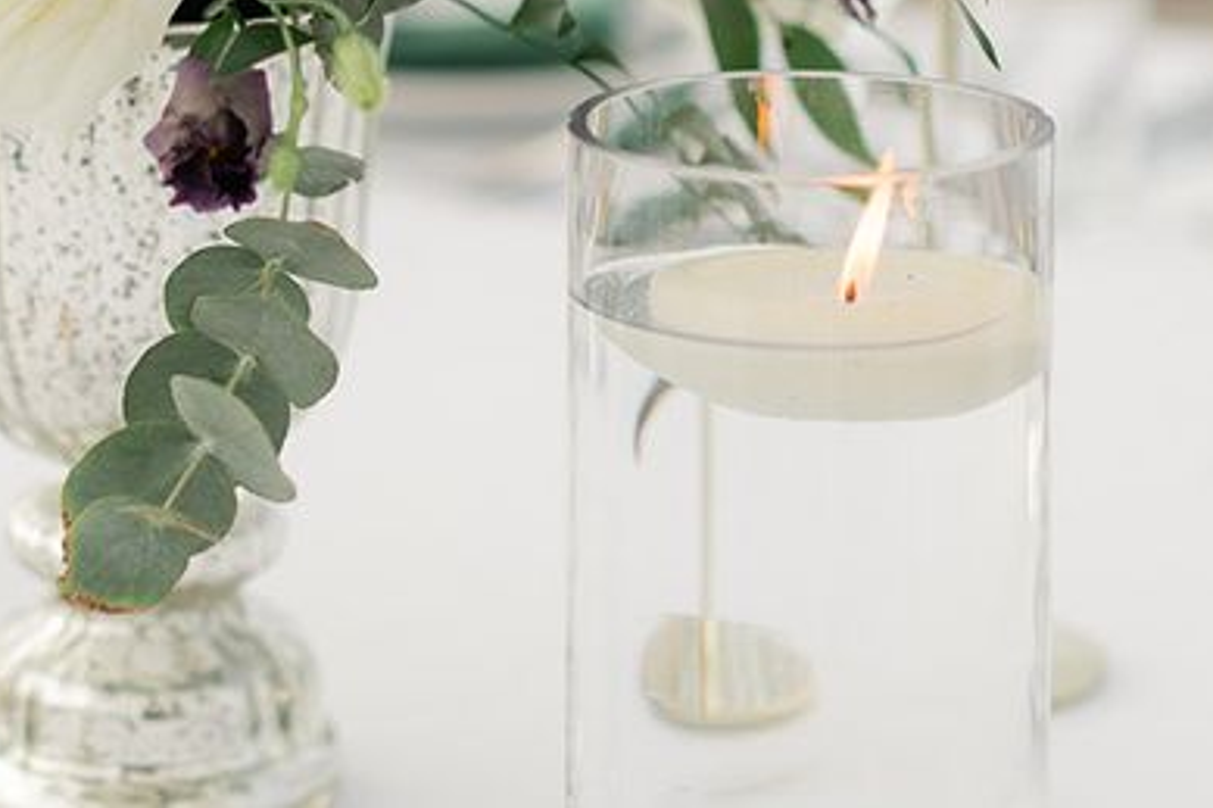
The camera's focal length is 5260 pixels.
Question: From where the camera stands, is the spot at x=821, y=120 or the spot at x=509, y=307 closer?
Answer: spot at x=821, y=120

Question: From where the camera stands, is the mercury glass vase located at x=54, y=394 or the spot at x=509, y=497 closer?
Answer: mercury glass vase located at x=54, y=394

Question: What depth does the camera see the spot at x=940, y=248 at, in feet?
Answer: 3.7

